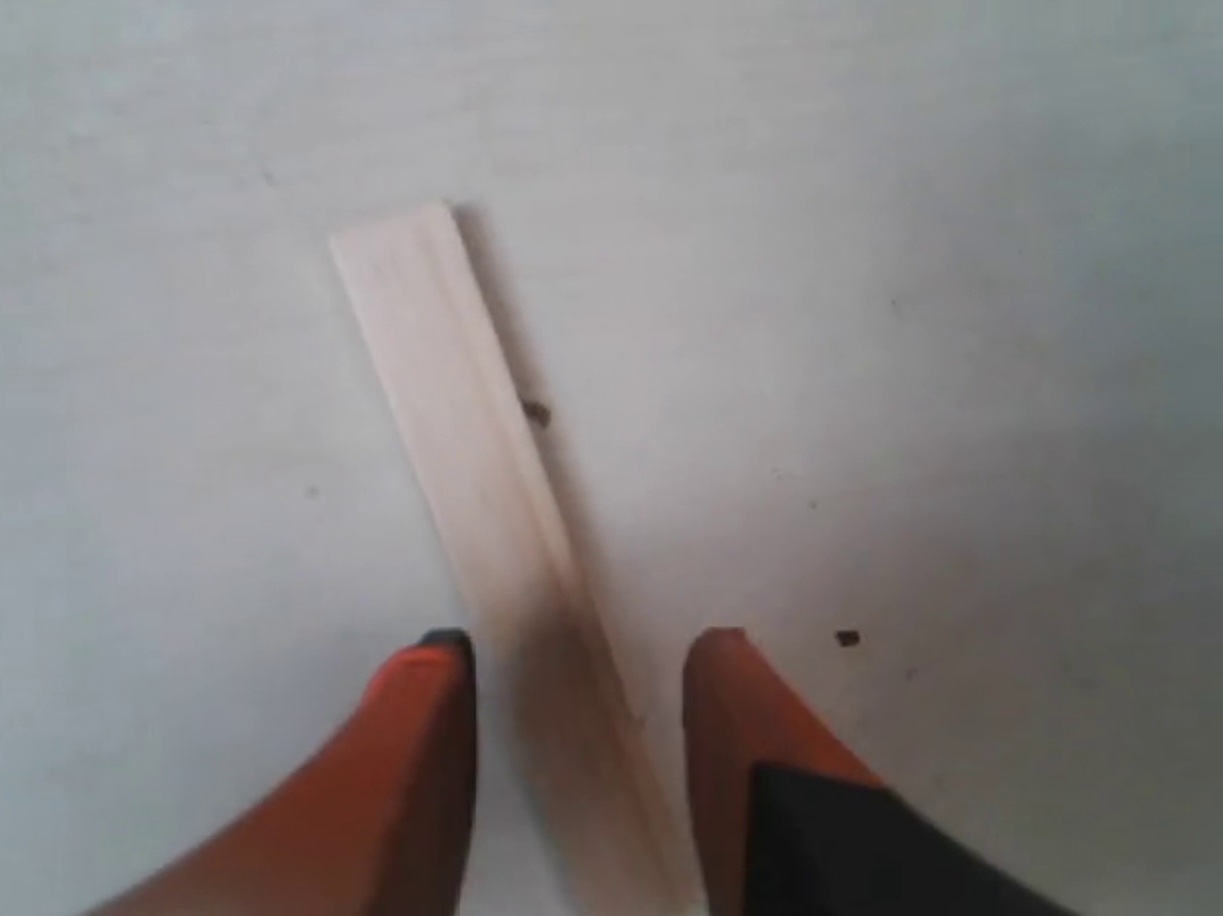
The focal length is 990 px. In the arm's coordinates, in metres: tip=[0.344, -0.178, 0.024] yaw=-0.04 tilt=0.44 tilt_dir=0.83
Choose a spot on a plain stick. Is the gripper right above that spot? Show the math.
Plain stick: pixel (509, 563)
Spot straight below the gripper: (531, 644)
Gap right in the picture ≈ -0.003 m
Gap up in the picture ≈ 0.012 m
Picture right, in the arm's axes = (cos(yaw), sin(yaw)) = (cos(-0.04), sin(-0.04)) = (0.999, -0.040)
Picture up, in the arm's axes = (-sin(yaw), cos(yaw)) = (0.040, 0.999)
Move = gap right × picture right + gap up × picture up = -0.003 × (0.999, -0.040) + 0.012 × (0.040, 0.999) = (-0.003, 0.012) m
New position = tip + move = (0.344, -0.178) + (-0.003, 0.012) = (0.341, -0.166) m
Distance to move = √((-0.003)² + 0.012²) = 0.012 m
Lined up (within 0.02 m)? 0.012 < 0.02, so yes
